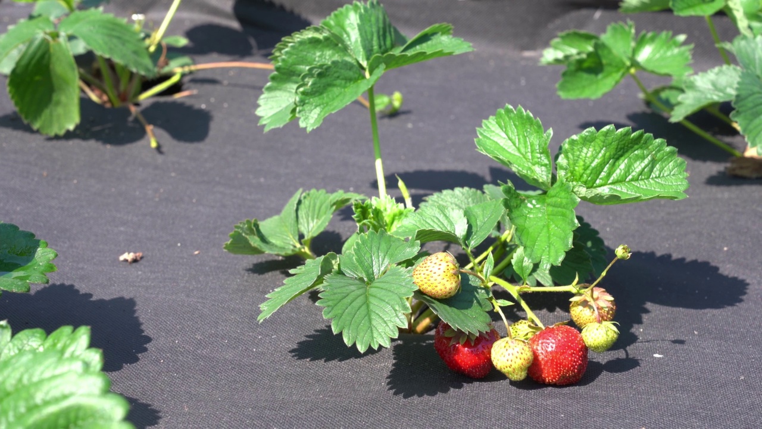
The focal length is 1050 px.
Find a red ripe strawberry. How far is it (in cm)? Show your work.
Position in the image: (465, 350)
Edges: (433, 336), (492, 361)
Apparent size = sqrt((492 - 433)^2 + (361 - 336)^2) = 64 px
Actual size ≈ 3.1 cm
Depth = focal length * actual size / apparent size = 1050 * 3.1 / 64 = 50.9 cm
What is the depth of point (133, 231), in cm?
67.5
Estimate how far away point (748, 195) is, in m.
0.720
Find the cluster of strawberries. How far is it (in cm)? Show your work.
Position in the image: (522, 336)
Edges: (416, 284), (608, 348)
Apparent size = sqrt((608 - 416)^2 + (348 - 284)^2) = 202 px
Actual size ≈ 9.8 cm
Depth = focal length * actual size / apparent size = 1050 * 9.8 / 202 = 50.9 cm
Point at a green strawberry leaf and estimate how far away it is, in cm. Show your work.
Position in the image: (622, 166)
Edges: (558, 159), (686, 176)
Apparent size = sqrt((686 - 558)^2 + (176 - 159)^2) = 129 px
Actual size ≈ 6.6 cm
Depth = focal length * actual size / apparent size = 1050 * 6.6 / 129 = 53.7 cm
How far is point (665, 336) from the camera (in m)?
0.566
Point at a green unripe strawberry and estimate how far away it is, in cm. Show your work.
Position in the image: (437, 276)
Edges: (413, 271), (459, 279)
Apparent size = sqrt((459 - 413)^2 + (279 - 271)^2) = 47 px
Actual size ≈ 2.3 cm
Depth = focal length * actual size / apparent size = 1050 * 2.3 / 47 = 51.4 cm
